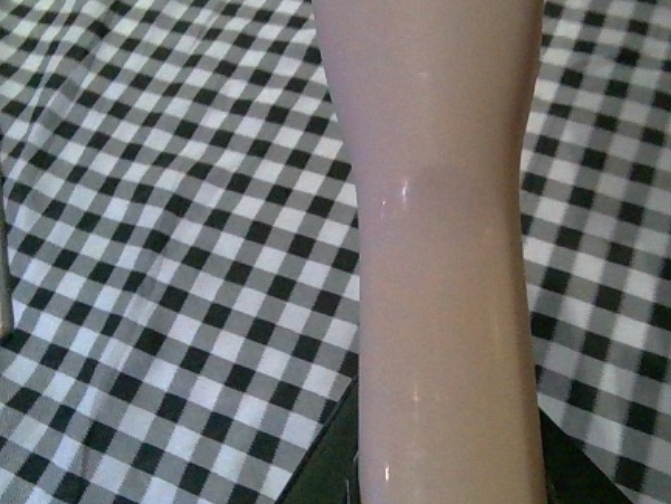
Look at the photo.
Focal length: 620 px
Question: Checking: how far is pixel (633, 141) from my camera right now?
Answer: 0.261 meters.

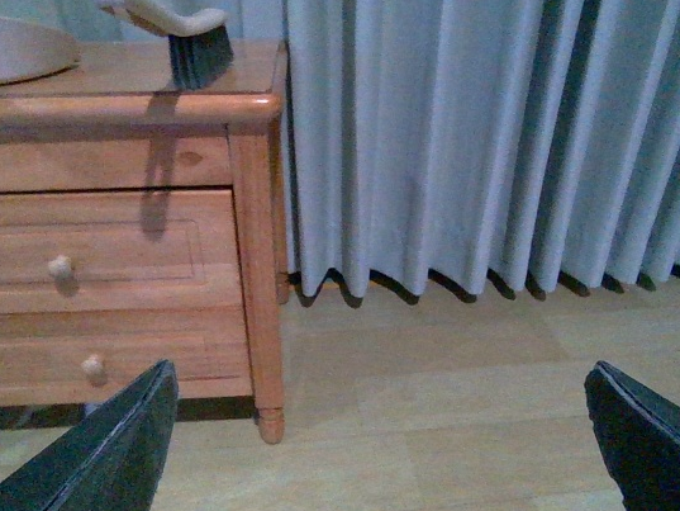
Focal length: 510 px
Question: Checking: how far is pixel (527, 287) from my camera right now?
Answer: 1.118 meters.

